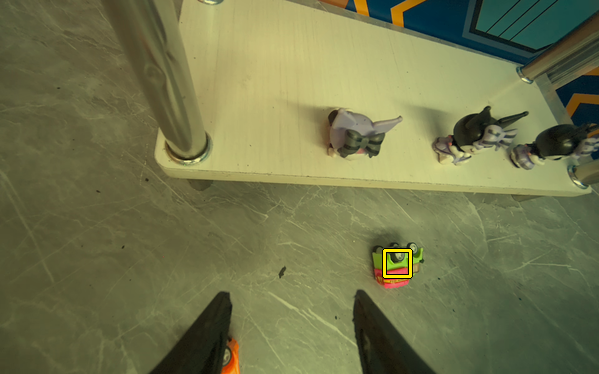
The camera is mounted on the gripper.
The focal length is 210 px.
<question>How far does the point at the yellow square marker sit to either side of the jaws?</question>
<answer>right: 10.7 cm</answer>
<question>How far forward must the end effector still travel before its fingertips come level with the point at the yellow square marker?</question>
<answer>9.1 cm</answer>
